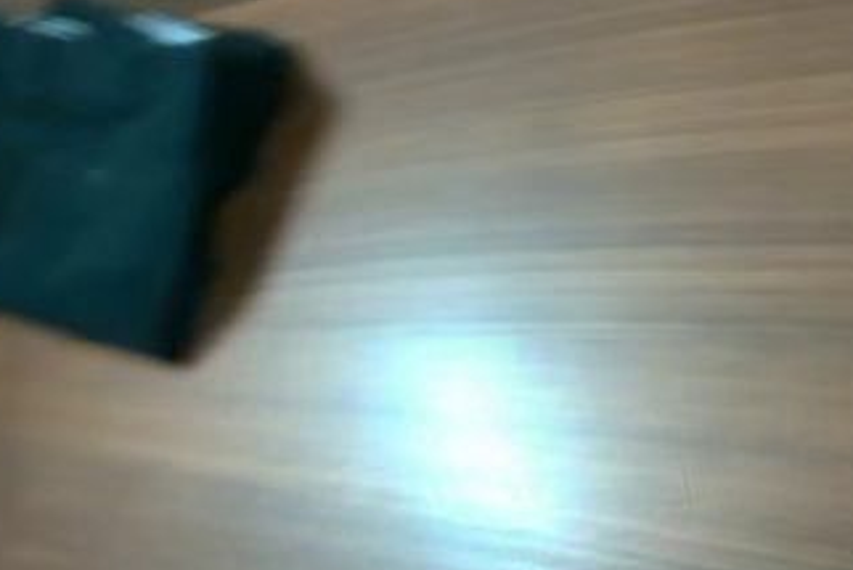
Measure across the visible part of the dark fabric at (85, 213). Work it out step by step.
Actual span ≈ 22.9 cm
Edge pixels: (56, 327), (138, 14)
Apparent span = √((138 − 56)² + (327 − 14)²) = 324 px
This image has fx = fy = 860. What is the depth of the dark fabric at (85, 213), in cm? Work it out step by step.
Depth = focal length × actual span ÷ apparent span = 860 × 22.9 ÷ 324 = 60.8 cm
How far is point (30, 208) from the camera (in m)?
0.627
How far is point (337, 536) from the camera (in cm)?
49.5
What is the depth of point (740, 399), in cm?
40.3
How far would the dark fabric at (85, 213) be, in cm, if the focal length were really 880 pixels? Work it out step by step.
Depth = focal length × actual span ÷ apparent span = 880 × 22.9 ÷ 324 = 62.2 cm
